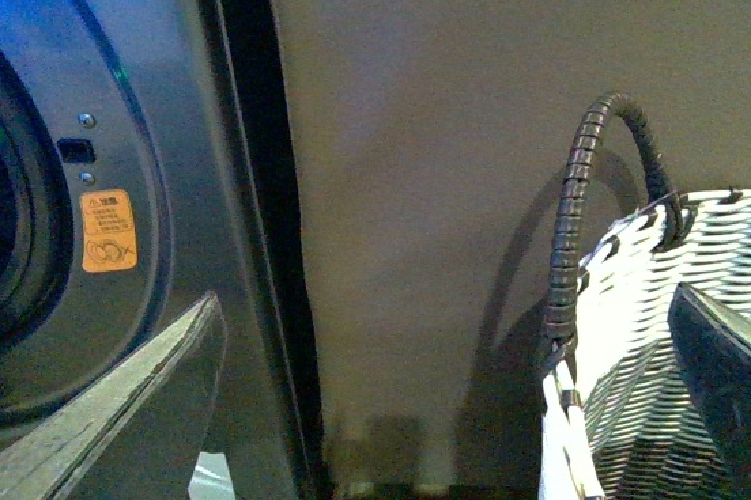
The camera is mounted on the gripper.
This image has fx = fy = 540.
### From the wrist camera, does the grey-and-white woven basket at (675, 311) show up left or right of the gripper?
Right.

